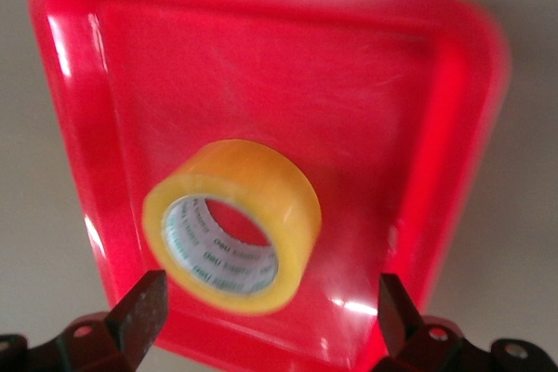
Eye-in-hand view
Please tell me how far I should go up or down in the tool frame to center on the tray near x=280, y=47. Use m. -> 0.113 up
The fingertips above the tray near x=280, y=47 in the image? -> no
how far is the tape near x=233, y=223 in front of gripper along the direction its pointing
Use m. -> 0.120
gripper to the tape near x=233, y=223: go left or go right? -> left
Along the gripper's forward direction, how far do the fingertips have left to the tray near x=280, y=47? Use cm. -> 5.8
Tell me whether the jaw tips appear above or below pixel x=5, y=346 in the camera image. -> above
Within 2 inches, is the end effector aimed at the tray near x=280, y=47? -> no
